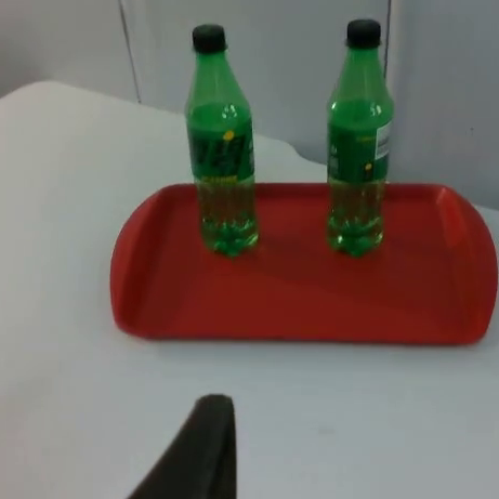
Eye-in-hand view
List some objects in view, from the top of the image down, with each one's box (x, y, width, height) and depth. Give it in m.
green plastic bottle: [327, 19, 67, 238], 0.599 m
green plastic bottle: [186, 25, 73, 232], 0.613 m
red tray: [110, 184, 387, 160], 0.668 m

